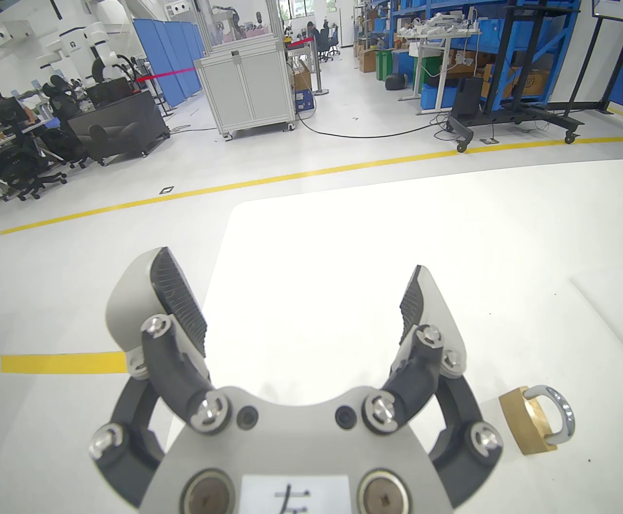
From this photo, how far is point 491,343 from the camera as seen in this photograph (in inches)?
8.87

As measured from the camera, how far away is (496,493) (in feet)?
0.50

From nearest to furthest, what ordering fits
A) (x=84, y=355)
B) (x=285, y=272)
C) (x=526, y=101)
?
(x=285, y=272)
(x=84, y=355)
(x=526, y=101)

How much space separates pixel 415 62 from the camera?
9.285 ft

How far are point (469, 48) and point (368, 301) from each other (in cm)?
299.2

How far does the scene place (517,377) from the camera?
0.20 metres

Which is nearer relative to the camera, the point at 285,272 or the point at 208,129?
the point at 285,272

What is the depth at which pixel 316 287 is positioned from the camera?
0.30 m

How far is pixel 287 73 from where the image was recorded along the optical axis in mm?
2413

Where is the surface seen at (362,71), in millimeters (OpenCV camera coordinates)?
(1198, -3791, 4591)

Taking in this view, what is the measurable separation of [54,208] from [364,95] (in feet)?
14.03

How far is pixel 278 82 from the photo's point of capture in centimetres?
247.1

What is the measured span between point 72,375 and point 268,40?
10.022 ft

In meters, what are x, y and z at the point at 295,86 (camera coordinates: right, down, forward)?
(-0.106, -2.268, 3.021)

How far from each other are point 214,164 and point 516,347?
2.76 metres

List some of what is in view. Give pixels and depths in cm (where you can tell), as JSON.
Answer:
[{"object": "chrome shackle", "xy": [536, 427], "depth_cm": 14.9}, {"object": "white label", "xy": [296, 496]}]

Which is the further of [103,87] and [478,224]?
[103,87]

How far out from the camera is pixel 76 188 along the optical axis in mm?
2771
